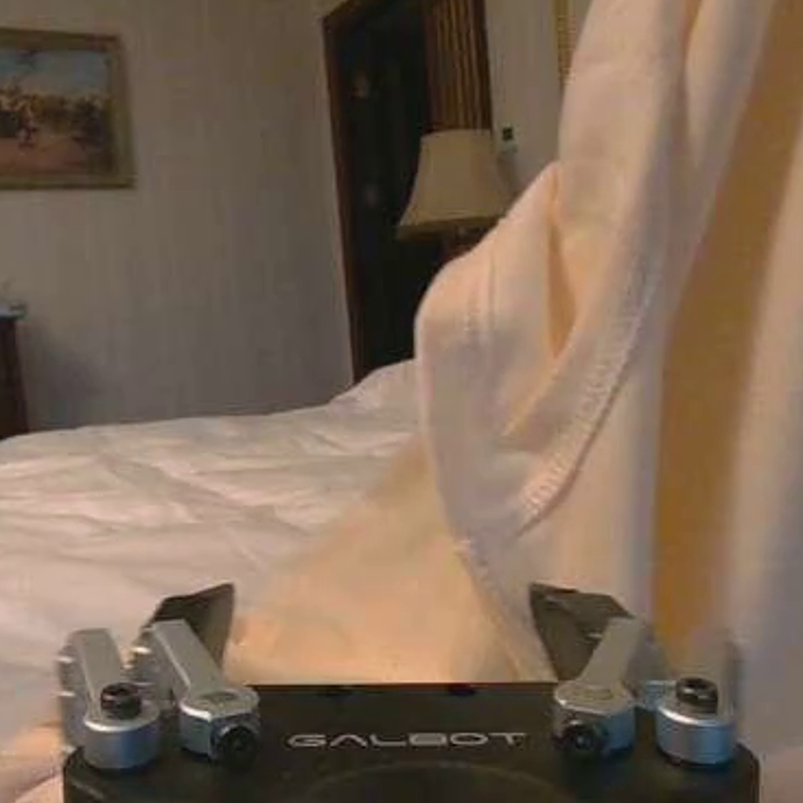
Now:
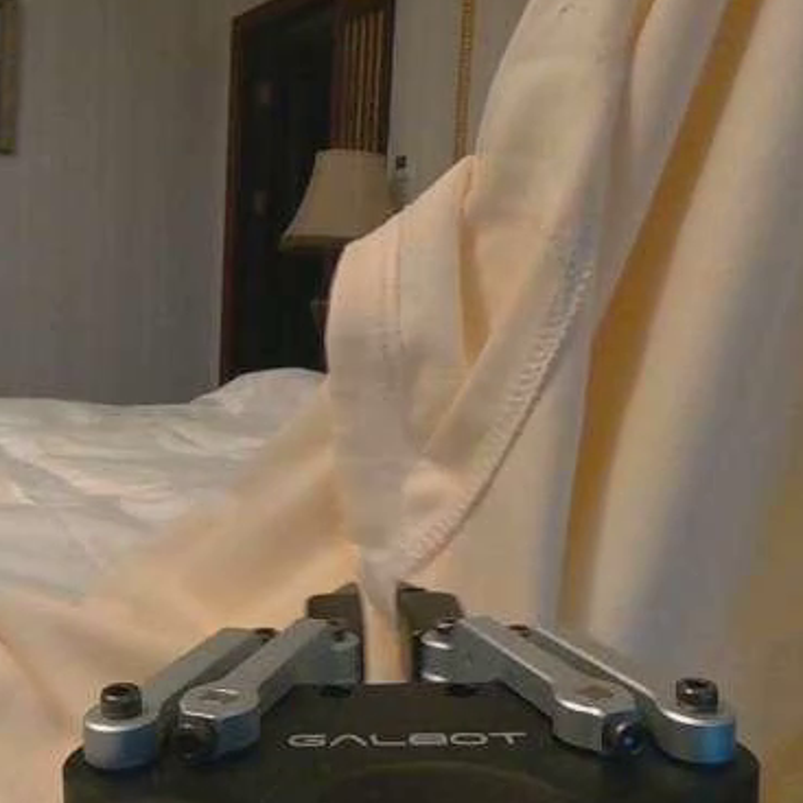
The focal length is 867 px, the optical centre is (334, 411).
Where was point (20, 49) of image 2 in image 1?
[127, 86]
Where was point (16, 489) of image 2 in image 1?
[180, 508]
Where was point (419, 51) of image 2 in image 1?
[512, 17]
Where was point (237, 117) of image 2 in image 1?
[339, 114]
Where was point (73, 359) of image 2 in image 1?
[213, 374]
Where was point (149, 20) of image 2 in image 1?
[243, 36]
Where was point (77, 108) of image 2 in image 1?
[186, 133]
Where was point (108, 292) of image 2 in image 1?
[237, 304]
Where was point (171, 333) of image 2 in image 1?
[302, 336]
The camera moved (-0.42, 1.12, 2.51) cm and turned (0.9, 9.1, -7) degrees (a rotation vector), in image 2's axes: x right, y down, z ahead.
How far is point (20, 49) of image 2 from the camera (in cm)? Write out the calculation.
Same point in image 1: (127, 86)
Lens distortion: small
Without the rotation = (127, 86) rotated by (-0.9, -9.1, 7) degrees = (20, 54)
Shift in y = 54 − 49 = 5 px, too small to triangulate
Depth by eye ≈ 346.6 cm
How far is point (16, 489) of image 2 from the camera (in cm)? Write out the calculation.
Same point in image 1: (180, 508)
Lens distortion: small
Without the rotation = (180, 508) rotated by (-0.9, -9.1, 7) degrees = (20, 497)
Shift in y = 497 − 489 = 8 px, too small to triangulate
Depth by eye ≈ 88.7 cm
